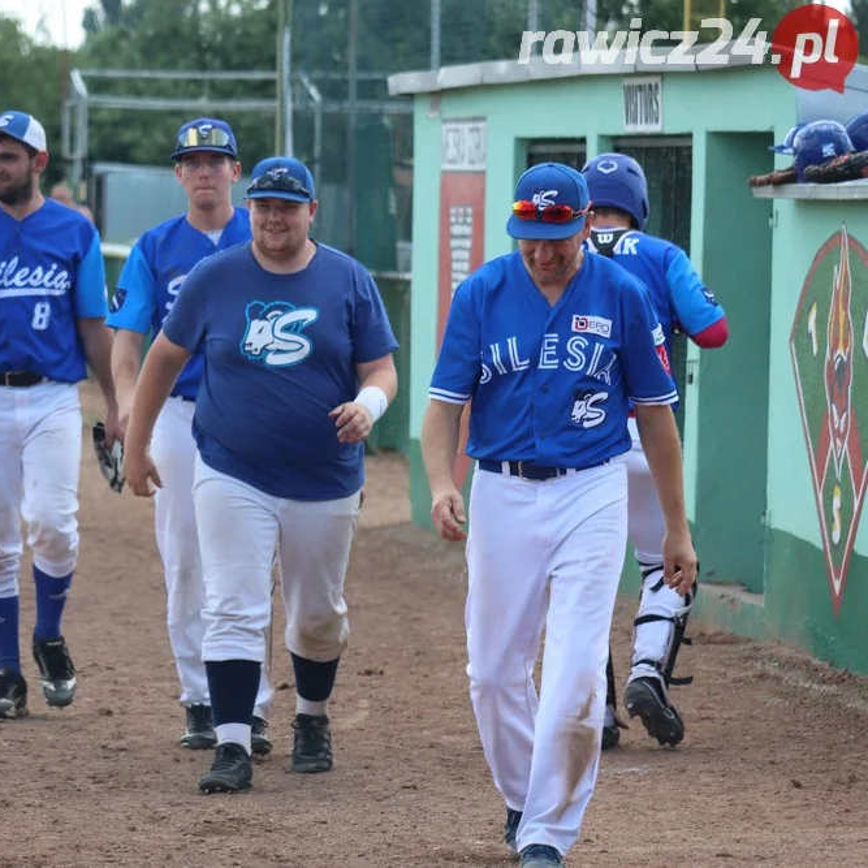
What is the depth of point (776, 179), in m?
16.547
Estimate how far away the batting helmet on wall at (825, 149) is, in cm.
1596.1
